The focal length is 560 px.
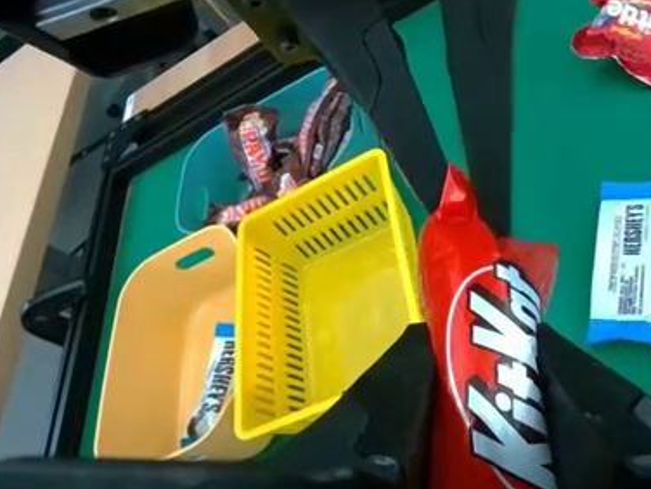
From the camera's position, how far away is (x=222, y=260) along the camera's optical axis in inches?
16.52

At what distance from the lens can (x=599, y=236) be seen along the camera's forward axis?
28.2 cm

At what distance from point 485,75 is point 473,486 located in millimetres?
78

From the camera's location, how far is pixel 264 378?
326mm

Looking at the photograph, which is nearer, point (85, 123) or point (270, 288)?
point (270, 288)

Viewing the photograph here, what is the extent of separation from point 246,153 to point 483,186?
324 mm

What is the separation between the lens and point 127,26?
16.4cm

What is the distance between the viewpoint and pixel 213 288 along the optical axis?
1.443 ft

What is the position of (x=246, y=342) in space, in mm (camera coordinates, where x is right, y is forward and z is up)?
(-44, 332, -57)

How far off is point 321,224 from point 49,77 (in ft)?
2.434

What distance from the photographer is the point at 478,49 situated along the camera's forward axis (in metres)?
0.111

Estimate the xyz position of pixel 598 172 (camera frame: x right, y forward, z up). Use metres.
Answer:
(0.160, 0.312, 0.042)

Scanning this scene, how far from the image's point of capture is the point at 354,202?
36.9 cm

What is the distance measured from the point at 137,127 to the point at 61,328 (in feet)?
0.770

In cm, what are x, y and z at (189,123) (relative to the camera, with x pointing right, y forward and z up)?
(-13.6, 59.7, 12.3)

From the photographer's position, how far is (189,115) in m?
0.601

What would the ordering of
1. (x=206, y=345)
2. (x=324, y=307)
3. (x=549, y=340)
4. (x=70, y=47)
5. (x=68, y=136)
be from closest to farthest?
(x=549, y=340), (x=70, y=47), (x=324, y=307), (x=206, y=345), (x=68, y=136)

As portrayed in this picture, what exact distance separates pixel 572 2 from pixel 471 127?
0.353 metres

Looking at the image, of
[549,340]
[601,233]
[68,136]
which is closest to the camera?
[549,340]

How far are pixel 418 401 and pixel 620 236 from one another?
25.0 centimetres

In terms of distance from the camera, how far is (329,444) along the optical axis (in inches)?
2.40

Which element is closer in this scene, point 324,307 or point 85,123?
point 324,307

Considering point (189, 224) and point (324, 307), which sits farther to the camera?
point (189, 224)
